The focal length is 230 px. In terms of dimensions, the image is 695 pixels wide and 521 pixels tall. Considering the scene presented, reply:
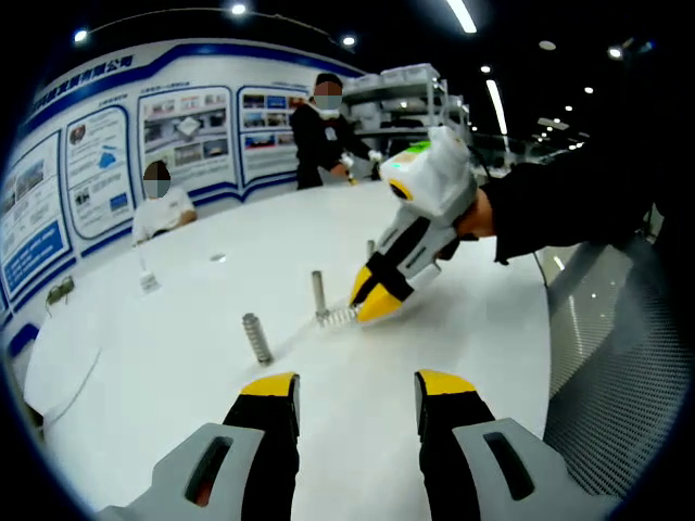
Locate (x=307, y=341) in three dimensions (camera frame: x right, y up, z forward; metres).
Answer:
(-0.048, -0.080, 0.233)

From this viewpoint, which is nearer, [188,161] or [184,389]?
[184,389]

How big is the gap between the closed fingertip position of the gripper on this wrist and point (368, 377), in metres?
0.085

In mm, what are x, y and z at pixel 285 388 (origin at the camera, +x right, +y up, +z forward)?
(-30, -54, 89)

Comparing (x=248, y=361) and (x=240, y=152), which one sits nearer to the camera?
(x=248, y=361)

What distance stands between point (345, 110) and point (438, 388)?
3561 mm

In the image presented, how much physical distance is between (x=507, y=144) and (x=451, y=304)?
5594 millimetres

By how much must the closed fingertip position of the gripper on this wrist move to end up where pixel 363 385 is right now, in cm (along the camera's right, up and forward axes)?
(0.6, -4.5, 6.6)

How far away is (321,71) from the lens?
7.285 ft

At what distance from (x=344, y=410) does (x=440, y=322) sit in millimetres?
146

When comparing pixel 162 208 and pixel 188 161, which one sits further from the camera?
pixel 188 161

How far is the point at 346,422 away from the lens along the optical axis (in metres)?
0.149

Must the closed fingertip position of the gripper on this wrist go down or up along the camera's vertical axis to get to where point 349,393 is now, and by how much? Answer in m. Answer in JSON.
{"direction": "down", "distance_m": 0.049}

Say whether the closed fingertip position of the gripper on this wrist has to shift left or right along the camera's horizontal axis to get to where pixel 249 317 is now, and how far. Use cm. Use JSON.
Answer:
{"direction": "left", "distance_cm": 9.3}

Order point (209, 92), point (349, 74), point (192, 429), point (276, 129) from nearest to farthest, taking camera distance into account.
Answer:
point (192, 429) → point (209, 92) → point (276, 129) → point (349, 74)

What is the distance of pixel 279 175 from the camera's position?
2357 mm

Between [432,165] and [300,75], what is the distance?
9.819ft

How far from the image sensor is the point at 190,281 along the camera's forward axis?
1.178 feet

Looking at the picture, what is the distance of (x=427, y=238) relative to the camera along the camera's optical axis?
0.689 feet

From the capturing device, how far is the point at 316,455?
0.123m

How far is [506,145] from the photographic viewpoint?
380.3 centimetres

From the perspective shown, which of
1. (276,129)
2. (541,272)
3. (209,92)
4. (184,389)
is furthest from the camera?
(276,129)

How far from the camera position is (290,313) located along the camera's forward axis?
0.278 metres

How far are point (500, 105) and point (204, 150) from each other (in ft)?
17.532

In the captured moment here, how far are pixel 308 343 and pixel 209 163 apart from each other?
2.197 meters

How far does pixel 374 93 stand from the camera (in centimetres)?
225.1

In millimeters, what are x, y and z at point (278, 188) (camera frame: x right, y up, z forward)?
(-837, 884, 2405)
